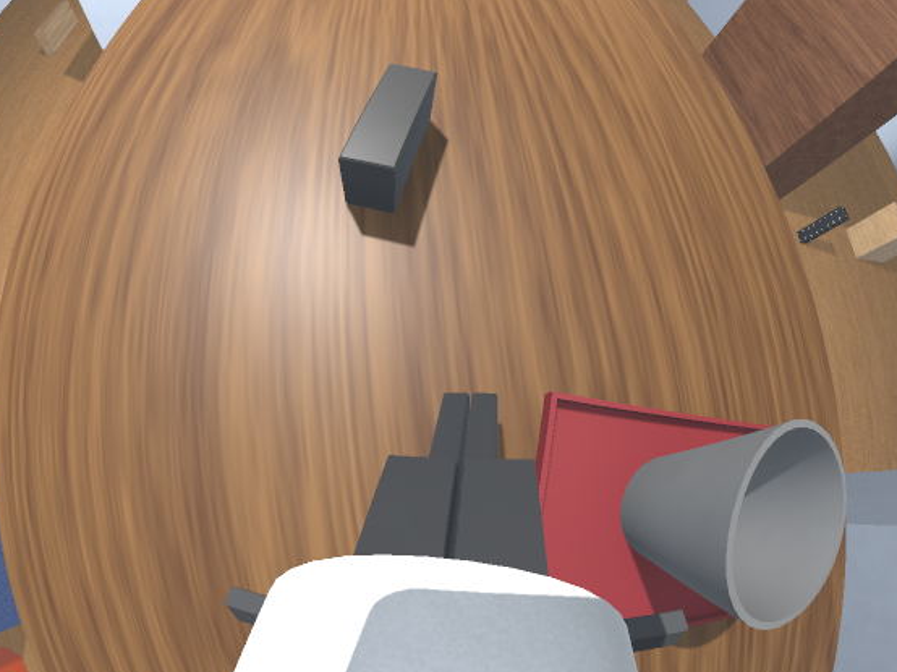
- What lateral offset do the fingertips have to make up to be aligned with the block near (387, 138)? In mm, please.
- It's 38 millimeters to the left.
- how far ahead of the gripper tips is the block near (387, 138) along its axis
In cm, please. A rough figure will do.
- About 4 centimeters along the axis.
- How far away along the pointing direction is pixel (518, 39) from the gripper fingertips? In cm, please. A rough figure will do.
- Still 18 centimeters.
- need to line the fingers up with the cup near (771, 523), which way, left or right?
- The cup near (771, 523)? right.
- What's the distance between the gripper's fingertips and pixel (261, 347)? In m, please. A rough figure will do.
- 0.10 meters in a straight line.
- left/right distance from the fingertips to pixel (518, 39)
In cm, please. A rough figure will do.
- 3 centimeters to the right, roughly.
